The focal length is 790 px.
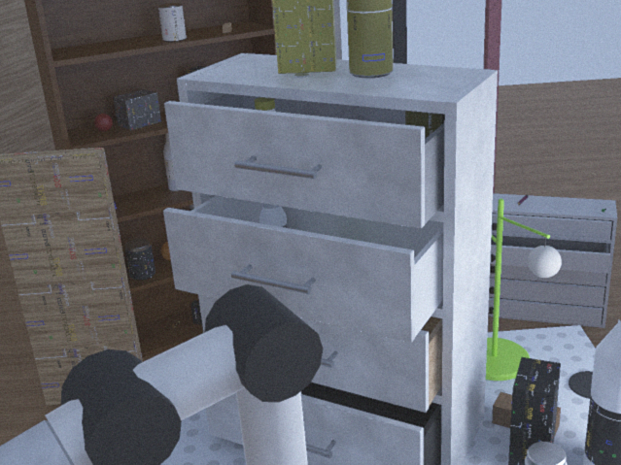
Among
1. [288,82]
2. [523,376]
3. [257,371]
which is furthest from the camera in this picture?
[523,376]

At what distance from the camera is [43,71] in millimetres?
2437

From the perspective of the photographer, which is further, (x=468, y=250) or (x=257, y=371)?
(x=468, y=250)

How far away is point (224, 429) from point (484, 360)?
47.3cm

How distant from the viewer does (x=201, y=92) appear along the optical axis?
1.257 metres

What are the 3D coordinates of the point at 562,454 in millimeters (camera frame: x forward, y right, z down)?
(1194, 386, 341)

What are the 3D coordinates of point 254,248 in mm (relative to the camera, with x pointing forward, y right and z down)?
(1147, -82, 23)

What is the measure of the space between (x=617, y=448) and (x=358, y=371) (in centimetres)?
42.3

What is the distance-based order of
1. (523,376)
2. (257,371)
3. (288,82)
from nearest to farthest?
(257,371) < (288,82) < (523,376)

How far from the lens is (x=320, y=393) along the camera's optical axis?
4.932ft

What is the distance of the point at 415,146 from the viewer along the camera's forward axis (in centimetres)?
99.6

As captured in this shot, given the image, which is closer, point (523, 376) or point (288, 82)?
point (288, 82)

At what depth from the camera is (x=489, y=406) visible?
146.4 cm

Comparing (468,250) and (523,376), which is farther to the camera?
(523,376)

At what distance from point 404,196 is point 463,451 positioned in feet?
1.742

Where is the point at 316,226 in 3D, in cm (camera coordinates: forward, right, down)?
(131.1, 1.0, -1.0)

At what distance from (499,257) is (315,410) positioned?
480 millimetres

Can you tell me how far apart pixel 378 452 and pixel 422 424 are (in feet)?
0.622

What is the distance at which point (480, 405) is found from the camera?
138.9cm

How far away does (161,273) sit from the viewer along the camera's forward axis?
2.795 meters

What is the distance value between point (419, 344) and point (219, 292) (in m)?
0.317

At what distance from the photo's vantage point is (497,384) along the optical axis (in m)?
1.521

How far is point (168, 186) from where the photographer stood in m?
2.824
